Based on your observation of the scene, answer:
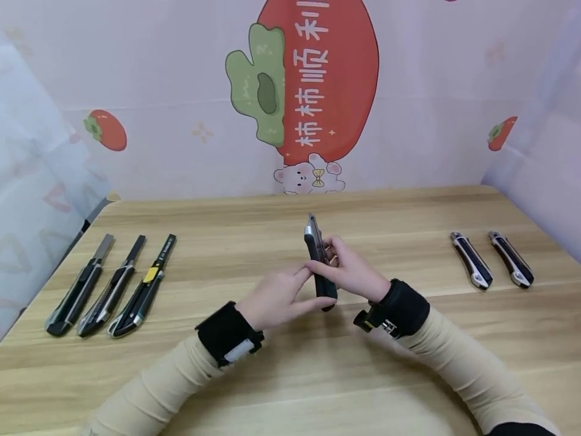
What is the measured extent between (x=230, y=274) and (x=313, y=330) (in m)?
0.195

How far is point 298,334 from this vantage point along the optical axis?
43.5 centimetres

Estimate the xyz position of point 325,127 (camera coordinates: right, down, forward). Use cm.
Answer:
(7.7, -22.3, 62.4)

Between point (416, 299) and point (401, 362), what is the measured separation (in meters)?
0.138

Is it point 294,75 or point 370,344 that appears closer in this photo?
point 370,344

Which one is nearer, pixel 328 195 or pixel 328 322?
pixel 328 322

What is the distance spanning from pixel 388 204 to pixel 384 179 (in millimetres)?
73

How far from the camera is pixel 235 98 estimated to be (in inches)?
22.46

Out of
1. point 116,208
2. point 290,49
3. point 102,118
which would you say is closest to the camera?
point 290,49

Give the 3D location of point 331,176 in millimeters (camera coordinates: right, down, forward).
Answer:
(104, -116, 707)

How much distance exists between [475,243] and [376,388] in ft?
1.279

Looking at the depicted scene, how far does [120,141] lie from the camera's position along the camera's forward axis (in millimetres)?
617

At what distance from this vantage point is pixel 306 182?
2.351 feet

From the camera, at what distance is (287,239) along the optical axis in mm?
630

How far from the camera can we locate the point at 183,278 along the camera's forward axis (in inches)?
21.32

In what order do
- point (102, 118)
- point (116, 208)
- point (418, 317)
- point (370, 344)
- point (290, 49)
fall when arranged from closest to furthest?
point (418, 317), point (370, 344), point (290, 49), point (102, 118), point (116, 208)

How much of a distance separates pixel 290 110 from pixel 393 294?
464 mm

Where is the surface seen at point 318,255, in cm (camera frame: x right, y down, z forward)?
(4.2, 6.1, 41.8)

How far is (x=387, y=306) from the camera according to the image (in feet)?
1.052

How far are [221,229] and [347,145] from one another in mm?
352

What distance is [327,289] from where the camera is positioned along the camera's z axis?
39.5 cm

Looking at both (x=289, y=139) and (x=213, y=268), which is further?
(x=289, y=139)

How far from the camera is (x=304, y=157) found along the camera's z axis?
671 mm
